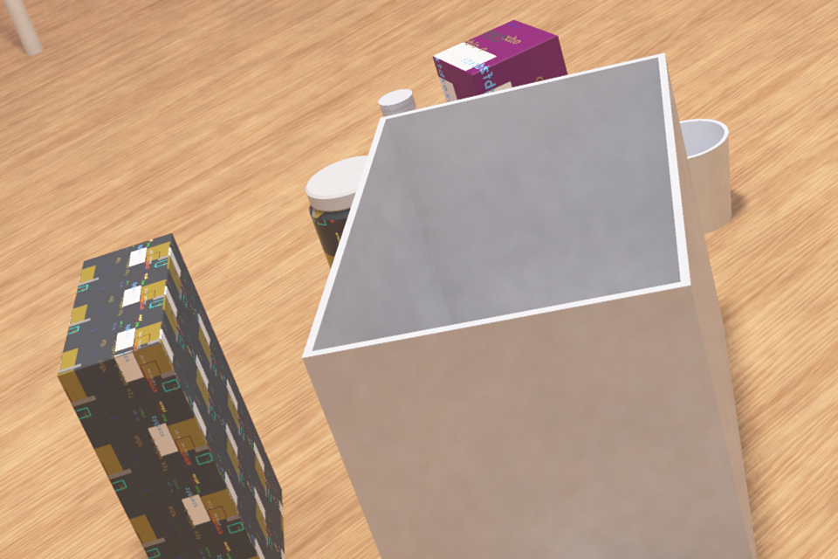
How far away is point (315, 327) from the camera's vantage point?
0.731 meters

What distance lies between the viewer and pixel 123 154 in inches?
67.71

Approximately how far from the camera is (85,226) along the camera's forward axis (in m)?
1.549

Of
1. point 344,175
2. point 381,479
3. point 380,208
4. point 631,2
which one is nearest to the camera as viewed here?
point 381,479

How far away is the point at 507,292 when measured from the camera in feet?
3.347

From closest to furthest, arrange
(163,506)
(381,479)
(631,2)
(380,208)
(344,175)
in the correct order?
(381,479)
(163,506)
(380,208)
(344,175)
(631,2)

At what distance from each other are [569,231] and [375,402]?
316 millimetres

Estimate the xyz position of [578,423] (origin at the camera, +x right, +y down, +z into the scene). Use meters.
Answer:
(0.082, 0.074, 0.710)

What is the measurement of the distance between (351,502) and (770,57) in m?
0.714

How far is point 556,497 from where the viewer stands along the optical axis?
73.7 centimetres

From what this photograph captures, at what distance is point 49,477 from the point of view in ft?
3.639

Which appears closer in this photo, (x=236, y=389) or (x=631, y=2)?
(x=236, y=389)

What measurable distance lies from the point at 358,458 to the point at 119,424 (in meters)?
0.150

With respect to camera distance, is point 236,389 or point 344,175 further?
point 344,175

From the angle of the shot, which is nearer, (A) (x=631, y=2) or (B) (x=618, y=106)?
(B) (x=618, y=106)

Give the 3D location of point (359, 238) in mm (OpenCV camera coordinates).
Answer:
(-36, -25, 837)

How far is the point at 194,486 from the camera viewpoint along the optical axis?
32.13 inches

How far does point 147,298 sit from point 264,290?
1.515 feet

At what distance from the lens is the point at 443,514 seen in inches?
29.59

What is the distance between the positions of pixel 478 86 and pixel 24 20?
1.398 metres

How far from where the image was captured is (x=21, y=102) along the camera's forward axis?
6.705 feet

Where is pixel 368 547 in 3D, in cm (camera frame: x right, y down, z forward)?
(-3.3, 17.8, 91.6)

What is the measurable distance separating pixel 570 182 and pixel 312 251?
418 millimetres
